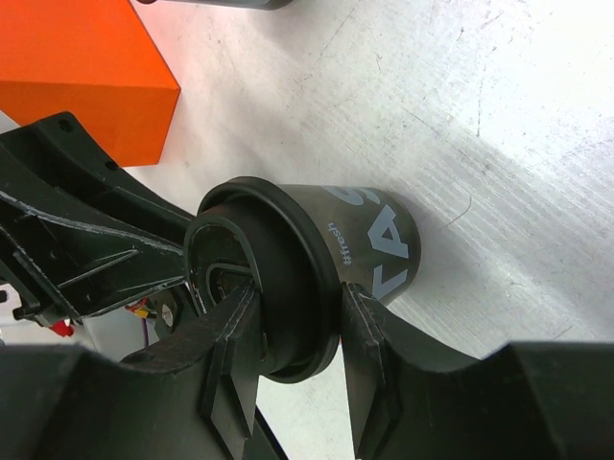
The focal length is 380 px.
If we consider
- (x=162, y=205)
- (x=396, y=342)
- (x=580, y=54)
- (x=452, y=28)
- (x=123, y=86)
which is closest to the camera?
(x=396, y=342)

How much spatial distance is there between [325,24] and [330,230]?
0.486 ft

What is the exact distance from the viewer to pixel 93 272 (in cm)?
19.6

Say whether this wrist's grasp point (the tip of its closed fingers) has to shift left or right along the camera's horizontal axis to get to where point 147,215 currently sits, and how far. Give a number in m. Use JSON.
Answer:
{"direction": "left", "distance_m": 0.084}

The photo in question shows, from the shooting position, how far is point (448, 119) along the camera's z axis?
0.185 metres

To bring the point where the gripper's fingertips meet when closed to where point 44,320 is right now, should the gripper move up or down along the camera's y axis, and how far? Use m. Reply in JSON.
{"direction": "down", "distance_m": 0.030}

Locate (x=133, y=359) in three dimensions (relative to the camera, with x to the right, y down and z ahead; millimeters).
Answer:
(-32, 25, 71)

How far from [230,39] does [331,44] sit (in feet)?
0.368

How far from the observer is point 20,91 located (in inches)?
11.47

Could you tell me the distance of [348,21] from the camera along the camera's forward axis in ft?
0.712

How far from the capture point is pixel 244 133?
12.22 inches

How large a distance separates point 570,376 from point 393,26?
20.5cm

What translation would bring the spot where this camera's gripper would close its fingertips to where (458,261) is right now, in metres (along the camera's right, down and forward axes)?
(0.082, -0.002, 0.045)

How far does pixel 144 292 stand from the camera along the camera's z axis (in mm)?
199

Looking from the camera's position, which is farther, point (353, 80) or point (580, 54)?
point (353, 80)

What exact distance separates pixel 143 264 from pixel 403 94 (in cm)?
16.2

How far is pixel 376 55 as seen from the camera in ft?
0.682

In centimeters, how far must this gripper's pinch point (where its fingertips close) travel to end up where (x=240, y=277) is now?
2.3

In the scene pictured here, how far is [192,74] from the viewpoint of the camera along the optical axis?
35.3 cm

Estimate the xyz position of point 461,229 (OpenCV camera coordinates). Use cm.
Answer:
(7.9, 0.0, 18.9)

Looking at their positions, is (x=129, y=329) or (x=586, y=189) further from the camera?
(x=129, y=329)

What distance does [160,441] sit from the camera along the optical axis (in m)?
0.051

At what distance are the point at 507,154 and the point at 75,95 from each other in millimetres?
333

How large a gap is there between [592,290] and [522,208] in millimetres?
43

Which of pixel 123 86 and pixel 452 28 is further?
pixel 123 86

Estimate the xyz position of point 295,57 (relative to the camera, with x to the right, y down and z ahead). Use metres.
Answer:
(-0.006, -0.115, 0.253)

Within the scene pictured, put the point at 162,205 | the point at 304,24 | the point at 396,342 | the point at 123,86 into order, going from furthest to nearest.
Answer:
the point at 123,86
the point at 304,24
the point at 162,205
the point at 396,342
